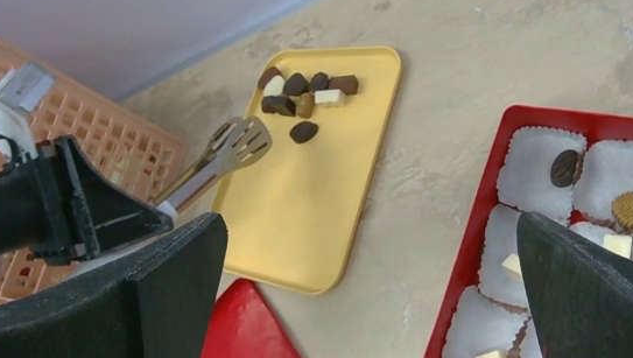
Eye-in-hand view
**Compare the depth of the point at (173, 261) and the point at (501, 124); which is closer to the camera? Answer in a sentence.**
Between the point at (173, 261) and the point at (501, 124), the lens is nearest to the point at (173, 261).

**What's the range from the camera to the point at (95, 82)? Answer in a sentence.**
The distance from the camera to the point at (95, 82) is 923 millimetres.

**how far away is the point at (18, 356) from the camera in this shot
Answer in a sentence.**
By my estimate, the point at (18, 356) is 69 millimetres from the camera.

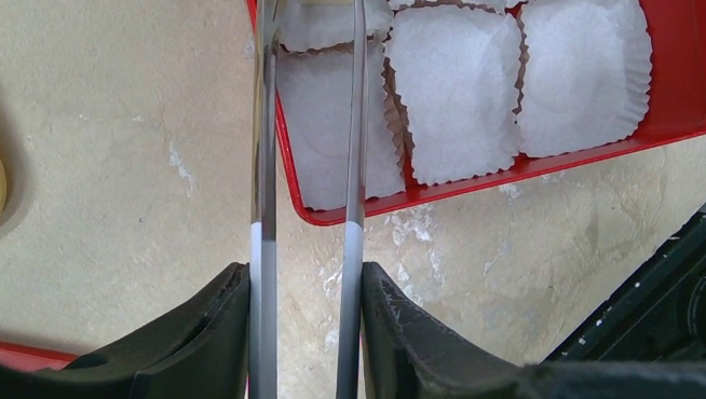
**Compare the depth of the point at (163, 80) and the point at (661, 284); which is closer to the camera? Answer in a sentence.**
Between the point at (163, 80) and the point at (661, 284), the lens is nearest to the point at (163, 80).

**What's the range from the camera to the point at (209, 139)? Answer in a sentence.**
The distance from the camera to the point at (209, 139) is 241 millimetres.

**how far away is the point at (345, 1) from the camera in this shot
Answer in a sentence.**
By my estimate, the point at (345, 1) is 227 millimetres from the camera.

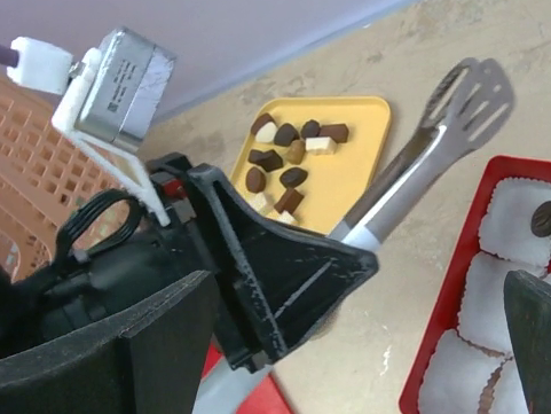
**Compare the depth of the point at (50, 393) and the point at (24, 203); which is closer to the camera? Answer in a sentence.**
Between the point at (50, 393) and the point at (24, 203), the lens is nearest to the point at (50, 393).

**What's the range from the camera to the point at (513, 228)? Answer in a sentence.**
The distance from the camera to the point at (513, 228) is 441 millimetres.

**how far away is the point at (352, 16) from the camera in this shot
Answer in a sentence.**
By my estimate, the point at (352, 16) is 731 millimetres from the camera.

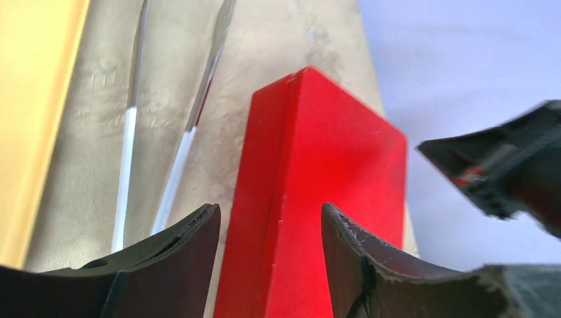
**Compare the depth of the point at (233, 95) and the point at (79, 193); which is closer to the camera? Answer in a sentence.**
Between the point at (233, 95) and the point at (79, 193), the lens is nearest to the point at (79, 193).

**What's the range from the camera to the point at (262, 108)? Answer in a sentence.**
The distance from the camera to the point at (262, 108) is 275 millimetres.

**how far away is the point at (248, 128) from the camera in this shot
Answer in a sentence.**
By my estimate, the point at (248, 128) is 285 millimetres from the camera.

